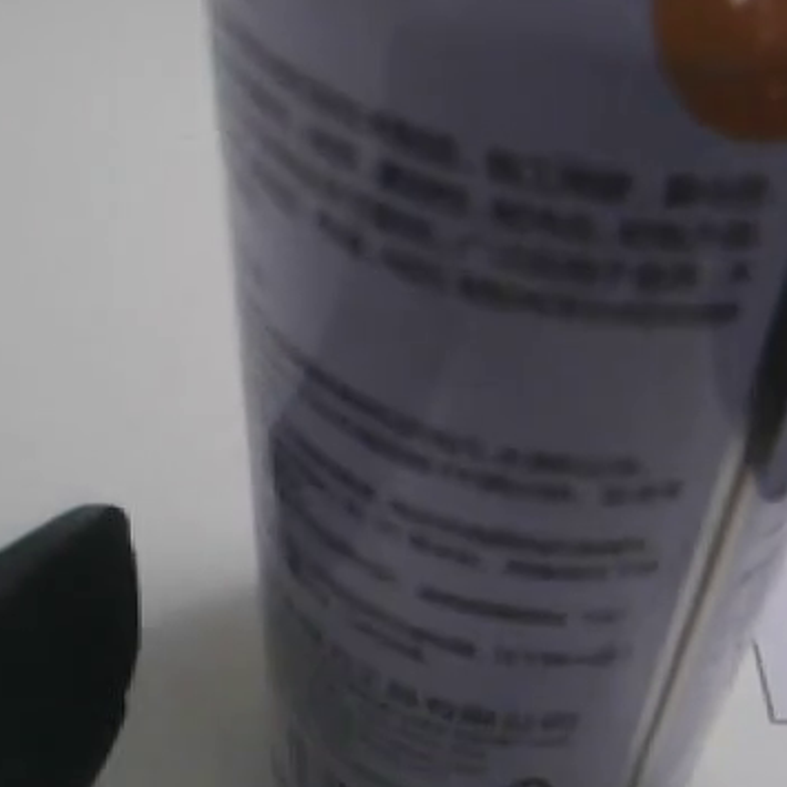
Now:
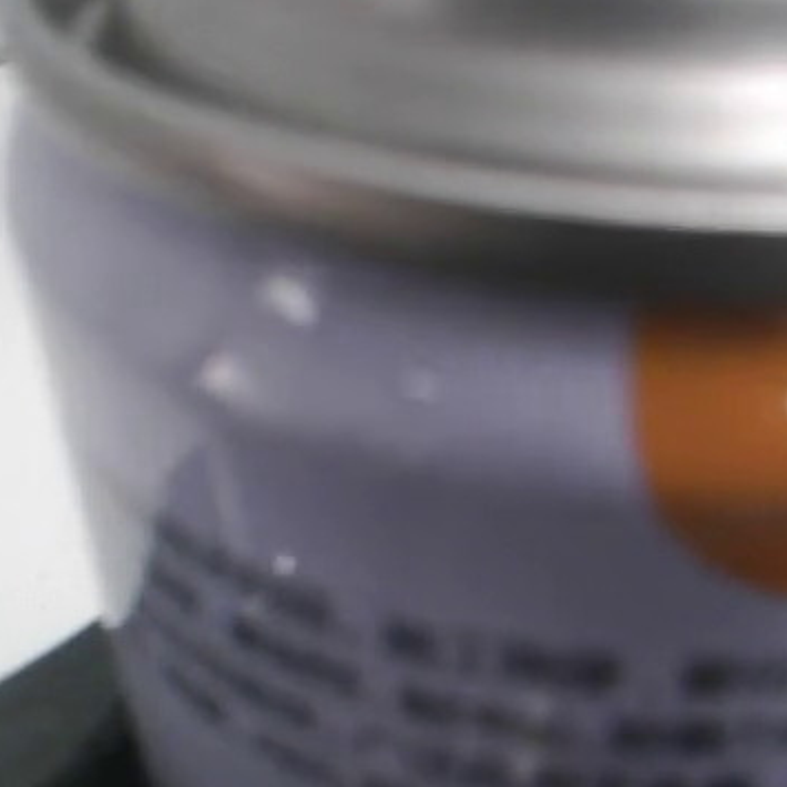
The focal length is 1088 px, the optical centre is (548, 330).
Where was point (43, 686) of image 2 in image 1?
on the gripper
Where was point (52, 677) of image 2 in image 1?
on the gripper
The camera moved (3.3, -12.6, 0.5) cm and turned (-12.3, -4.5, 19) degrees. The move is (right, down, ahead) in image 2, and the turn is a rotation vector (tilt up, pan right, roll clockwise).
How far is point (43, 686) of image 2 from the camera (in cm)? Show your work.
Same point in image 1: it moves with the camera, so can't triangulate
Estimated depth ≈ 8.0 cm
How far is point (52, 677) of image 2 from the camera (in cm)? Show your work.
Same point in image 1: it moves with the camera, so can't triangulate
Estimated depth ≈ 8.2 cm
